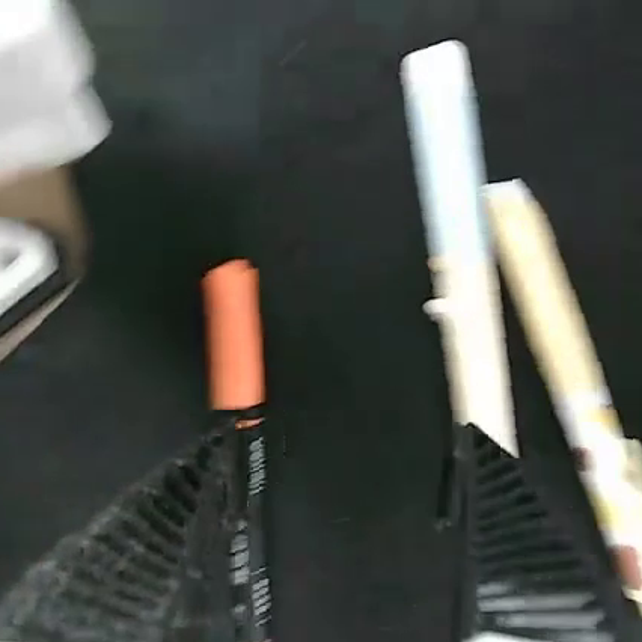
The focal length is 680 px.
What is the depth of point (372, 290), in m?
0.212
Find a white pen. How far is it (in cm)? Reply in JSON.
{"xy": [451, 226], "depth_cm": 21.2}
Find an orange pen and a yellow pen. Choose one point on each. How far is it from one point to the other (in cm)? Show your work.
Orange pen: at (232, 338), depth ≈ 19.6 cm
Yellow pen: at (573, 391), depth ≈ 21.1 cm
Offset across the image ≈ 10.5 cm
Depth offset = 21.1 - 19.6 = 1.5 cm
Straight-line distance = √(offset across the image² + depth offset²) = √(10.5² + 1.5²) = 10.6 cm
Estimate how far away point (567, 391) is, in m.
0.211
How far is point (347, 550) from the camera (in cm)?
21.1
